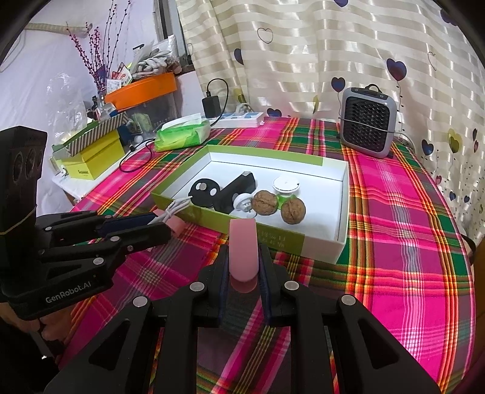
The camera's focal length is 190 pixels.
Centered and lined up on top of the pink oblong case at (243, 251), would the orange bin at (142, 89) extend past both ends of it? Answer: yes
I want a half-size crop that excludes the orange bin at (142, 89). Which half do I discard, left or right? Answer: left
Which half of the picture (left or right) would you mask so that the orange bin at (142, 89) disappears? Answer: left
